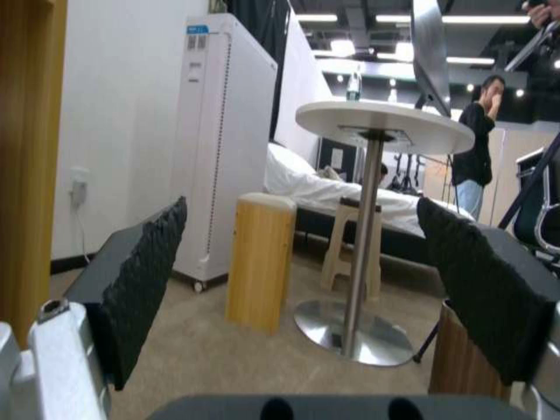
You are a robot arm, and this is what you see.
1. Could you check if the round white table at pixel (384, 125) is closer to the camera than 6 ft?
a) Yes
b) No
a
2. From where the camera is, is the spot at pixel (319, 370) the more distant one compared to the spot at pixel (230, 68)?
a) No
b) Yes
a
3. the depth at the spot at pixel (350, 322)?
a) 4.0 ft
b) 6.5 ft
a
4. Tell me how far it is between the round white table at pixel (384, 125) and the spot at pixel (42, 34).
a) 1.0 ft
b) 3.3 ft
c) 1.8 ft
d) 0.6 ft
b
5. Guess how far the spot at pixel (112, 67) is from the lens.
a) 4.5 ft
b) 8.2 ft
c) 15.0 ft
a
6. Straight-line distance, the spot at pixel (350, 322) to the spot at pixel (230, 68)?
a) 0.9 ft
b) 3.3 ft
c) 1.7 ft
b
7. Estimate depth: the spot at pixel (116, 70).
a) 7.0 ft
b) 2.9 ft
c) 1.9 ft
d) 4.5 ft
d
